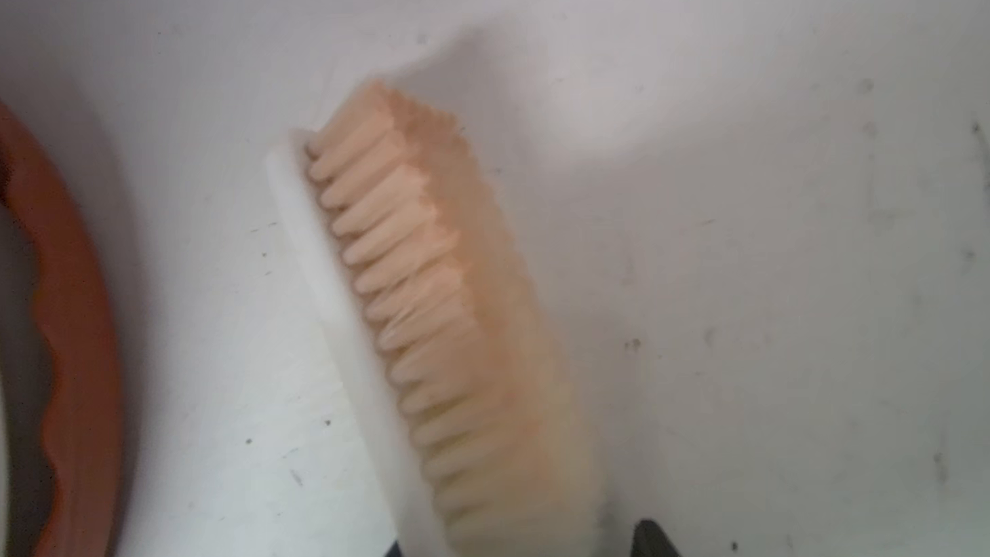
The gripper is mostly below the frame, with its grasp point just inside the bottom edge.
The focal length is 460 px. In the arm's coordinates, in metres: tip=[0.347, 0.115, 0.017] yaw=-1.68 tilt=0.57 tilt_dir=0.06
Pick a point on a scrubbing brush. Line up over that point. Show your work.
Scrubbing brush: pixel (416, 336)
Spot straight below the gripper: (536, 528)
Offset right in the picture ≈ -0.019 m
Offset up in the picture ≈ 0.041 m
Picture right, in the arm's axes = (cos(yaw), sin(yaw)) = (cos(-1.68), sin(-1.68)) = (-0.109, -0.994)
Picture up, in the arm's axes = (-sin(yaw), cos(yaw)) = (0.994, -0.109)
Move = offset right × picture right + offset up × picture up = -0.019 × (-0.109, -0.994) + 0.041 × (0.994, -0.109) = (0.043, 0.014) m
New position = tip + move = (0.347, 0.115) + (0.043, 0.014) = (0.390, 0.129) m
Length of the move = √(0.043² + 0.014²) = 0.045 m
Already lined up (within 0.02 m)? 0.045 ≥ 0.02, so no
